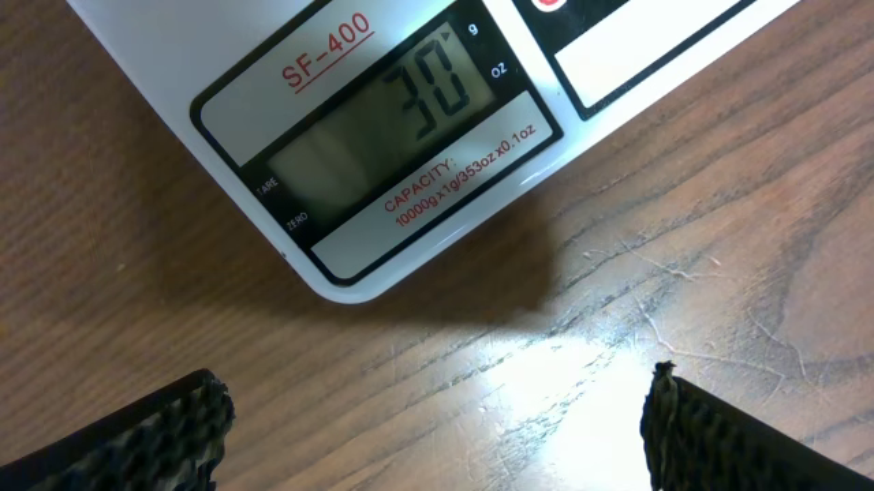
if the hand moves 0.05 metres straight ahead, does it still fall short of the display located at x=353, y=150 no
Is the gripper pointing at the white scale located at x=374, y=115 tightly enough, meaning within 0.03 metres? no
How far is it, along the gripper's heading, from the fingertips to the white scale located at x=374, y=115? Tell me briefly. Approximately 0.034 metres.
